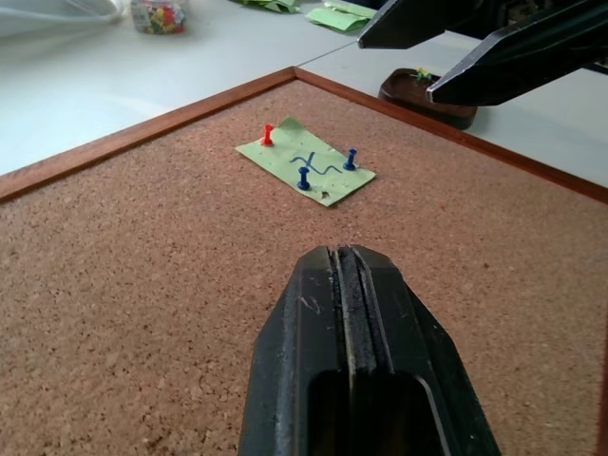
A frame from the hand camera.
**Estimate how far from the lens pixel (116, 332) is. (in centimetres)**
~14.0cm.

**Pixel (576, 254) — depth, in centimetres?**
~20.0cm.

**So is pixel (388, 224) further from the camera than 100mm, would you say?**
Yep.

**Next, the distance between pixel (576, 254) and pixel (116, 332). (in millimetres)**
~228mm.

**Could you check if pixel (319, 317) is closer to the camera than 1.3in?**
Nope.

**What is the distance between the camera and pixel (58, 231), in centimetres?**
~17.3cm.

